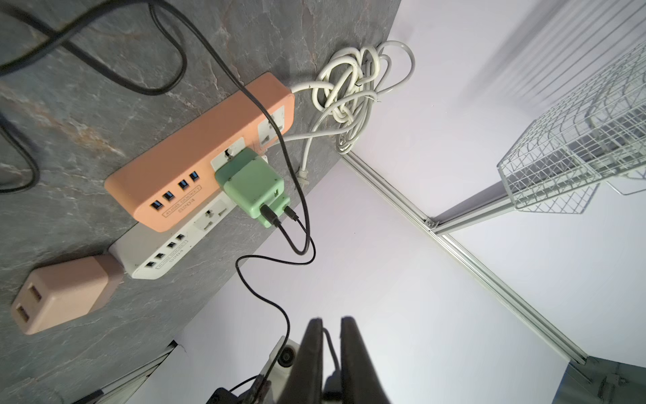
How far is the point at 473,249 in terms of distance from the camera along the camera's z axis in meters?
0.732

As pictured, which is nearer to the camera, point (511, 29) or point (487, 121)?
point (511, 29)

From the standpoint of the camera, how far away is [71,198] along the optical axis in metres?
0.144

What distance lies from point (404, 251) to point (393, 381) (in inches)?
13.75

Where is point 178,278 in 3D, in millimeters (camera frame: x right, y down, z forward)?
(-223, 113, 344)

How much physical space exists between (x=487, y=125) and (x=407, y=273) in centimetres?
46.6

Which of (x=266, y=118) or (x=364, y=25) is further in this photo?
(x=364, y=25)

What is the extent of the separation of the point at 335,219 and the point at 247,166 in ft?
1.861

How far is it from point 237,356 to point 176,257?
1.729 feet

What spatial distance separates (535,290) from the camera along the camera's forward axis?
2.217ft

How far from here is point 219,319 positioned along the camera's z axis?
0.634 m

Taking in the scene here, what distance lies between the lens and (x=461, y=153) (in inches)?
20.91

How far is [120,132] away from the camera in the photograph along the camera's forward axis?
0.142 metres

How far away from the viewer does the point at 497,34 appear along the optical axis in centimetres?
34.4

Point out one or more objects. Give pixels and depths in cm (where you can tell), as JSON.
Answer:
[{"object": "green charger", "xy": [250, 181], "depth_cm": 19.4}, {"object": "thin black cable", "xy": [332, 349]}]

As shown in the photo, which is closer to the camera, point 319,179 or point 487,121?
point 487,121

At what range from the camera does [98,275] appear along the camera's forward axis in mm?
175

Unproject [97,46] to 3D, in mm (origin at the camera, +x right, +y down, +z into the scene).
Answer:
(-110, -69, 109)
